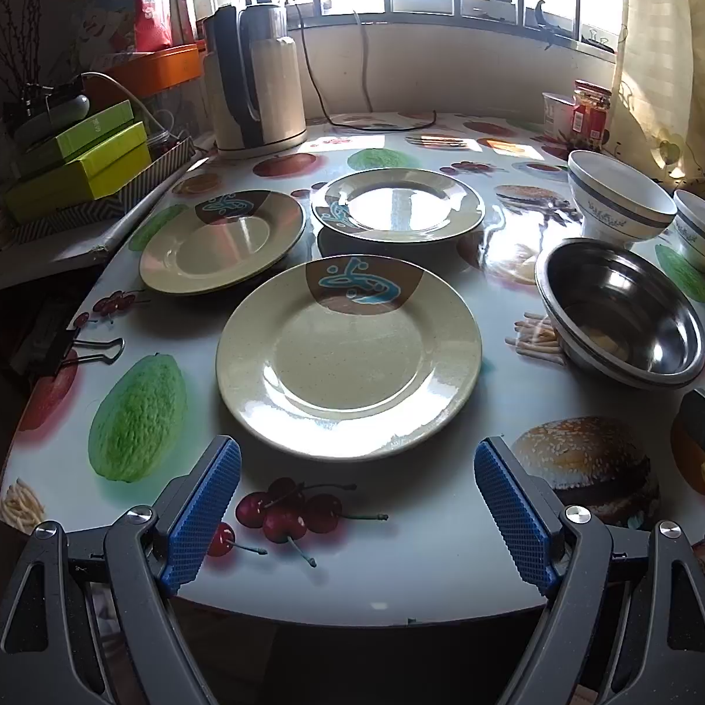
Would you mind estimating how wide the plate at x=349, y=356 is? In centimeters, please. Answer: 15
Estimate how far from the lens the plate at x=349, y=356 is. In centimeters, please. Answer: 20
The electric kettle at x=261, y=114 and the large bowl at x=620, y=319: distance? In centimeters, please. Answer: 49
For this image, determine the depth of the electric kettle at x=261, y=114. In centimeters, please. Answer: 41
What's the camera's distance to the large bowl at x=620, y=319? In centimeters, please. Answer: 20
